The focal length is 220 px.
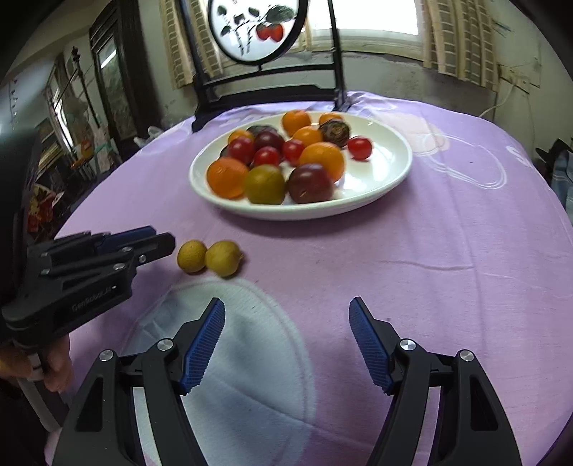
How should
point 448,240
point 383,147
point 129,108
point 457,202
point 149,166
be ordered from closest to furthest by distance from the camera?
point 448,240
point 457,202
point 383,147
point 149,166
point 129,108

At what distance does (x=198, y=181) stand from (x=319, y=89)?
331mm

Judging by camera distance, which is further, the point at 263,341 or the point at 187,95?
the point at 187,95

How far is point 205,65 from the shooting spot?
80.9cm

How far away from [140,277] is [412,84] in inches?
43.99

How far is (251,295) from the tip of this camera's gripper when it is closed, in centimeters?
3.5

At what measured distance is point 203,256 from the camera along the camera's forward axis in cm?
16.5

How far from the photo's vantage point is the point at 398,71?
0.65m

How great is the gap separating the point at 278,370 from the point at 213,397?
4.6 cm

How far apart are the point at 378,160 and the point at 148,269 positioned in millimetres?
277

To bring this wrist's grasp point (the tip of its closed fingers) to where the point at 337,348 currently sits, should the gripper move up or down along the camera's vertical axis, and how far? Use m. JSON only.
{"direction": "down", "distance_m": 0.026}

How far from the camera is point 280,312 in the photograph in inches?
5.55

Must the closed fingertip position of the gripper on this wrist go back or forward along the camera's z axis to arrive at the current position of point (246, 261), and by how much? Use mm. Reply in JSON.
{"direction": "forward", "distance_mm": 43}

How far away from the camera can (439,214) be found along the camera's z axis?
174mm

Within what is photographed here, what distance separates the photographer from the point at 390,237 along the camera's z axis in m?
0.17

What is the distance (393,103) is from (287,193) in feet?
1.32

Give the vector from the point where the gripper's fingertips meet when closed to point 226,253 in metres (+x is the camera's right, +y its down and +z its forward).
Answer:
(-0.045, -0.030, 0.024)

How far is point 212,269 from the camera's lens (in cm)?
15.4

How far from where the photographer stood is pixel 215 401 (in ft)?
0.34

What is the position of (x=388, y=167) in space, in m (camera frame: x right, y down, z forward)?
(0.111, -0.084, 0.215)

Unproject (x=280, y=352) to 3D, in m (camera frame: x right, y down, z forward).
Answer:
(-0.005, 0.066, 0.123)

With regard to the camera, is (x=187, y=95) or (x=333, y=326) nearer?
(x=333, y=326)

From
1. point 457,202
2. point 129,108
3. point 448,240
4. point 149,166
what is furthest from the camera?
point 129,108

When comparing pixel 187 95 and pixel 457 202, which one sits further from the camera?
pixel 187 95

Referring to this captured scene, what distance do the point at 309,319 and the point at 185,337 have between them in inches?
3.13

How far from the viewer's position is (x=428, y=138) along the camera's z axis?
0.26 m

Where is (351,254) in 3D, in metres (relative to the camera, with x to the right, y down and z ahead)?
(0.048, 0.008, 0.163)
